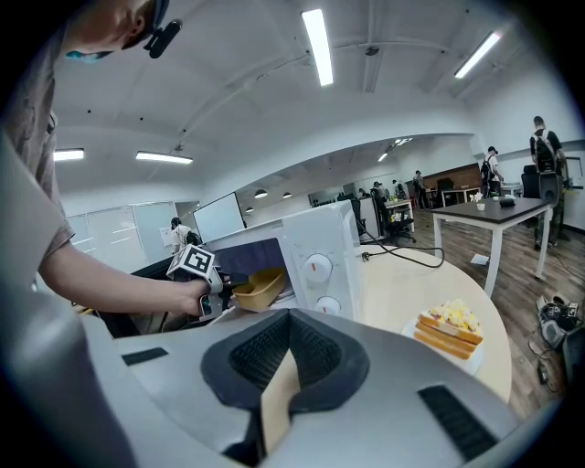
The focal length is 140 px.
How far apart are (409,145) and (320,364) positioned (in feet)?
17.337

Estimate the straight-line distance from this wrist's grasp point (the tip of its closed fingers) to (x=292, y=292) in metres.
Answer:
0.269

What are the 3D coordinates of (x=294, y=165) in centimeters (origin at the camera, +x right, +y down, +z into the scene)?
(3.8, -158.1, 280.9)

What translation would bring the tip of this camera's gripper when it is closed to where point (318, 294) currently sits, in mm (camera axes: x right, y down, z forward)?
(48, 37, 103)

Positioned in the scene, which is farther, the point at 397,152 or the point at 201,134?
the point at 397,152

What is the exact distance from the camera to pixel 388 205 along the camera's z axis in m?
2.644

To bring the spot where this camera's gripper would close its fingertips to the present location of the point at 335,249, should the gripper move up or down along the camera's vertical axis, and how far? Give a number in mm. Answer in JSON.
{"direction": "up", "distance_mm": 39}

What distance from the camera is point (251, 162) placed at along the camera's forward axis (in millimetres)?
2947

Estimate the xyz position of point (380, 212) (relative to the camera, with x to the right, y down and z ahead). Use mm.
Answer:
(1828, -539, 2580)

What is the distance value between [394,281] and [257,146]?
3.516m

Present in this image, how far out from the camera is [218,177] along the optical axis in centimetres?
326.8

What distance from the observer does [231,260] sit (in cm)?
49.0

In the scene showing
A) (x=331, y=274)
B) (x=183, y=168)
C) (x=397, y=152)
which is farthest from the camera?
(x=397, y=152)

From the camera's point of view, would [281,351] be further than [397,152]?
No

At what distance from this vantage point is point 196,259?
0.255m

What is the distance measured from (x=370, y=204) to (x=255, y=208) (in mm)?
3651

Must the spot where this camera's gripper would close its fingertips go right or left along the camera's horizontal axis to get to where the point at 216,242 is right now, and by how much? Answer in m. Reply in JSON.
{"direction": "left", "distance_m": 0.208}

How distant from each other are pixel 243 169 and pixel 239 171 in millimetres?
139

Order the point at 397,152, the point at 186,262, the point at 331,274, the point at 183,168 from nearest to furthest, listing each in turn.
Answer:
1. the point at 331,274
2. the point at 186,262
3. the point at 183,168
4. the point at 397,152

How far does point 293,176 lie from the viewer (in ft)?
13.694

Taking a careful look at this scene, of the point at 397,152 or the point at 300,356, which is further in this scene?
the point at 397,152

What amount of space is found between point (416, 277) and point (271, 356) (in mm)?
436

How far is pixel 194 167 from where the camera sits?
318.3cm

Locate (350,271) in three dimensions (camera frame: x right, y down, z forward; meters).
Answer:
(0.083, 0.049, 0.189)

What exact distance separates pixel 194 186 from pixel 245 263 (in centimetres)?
411.5

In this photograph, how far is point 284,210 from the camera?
4537 mm

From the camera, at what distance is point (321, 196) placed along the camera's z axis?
4.190 metres
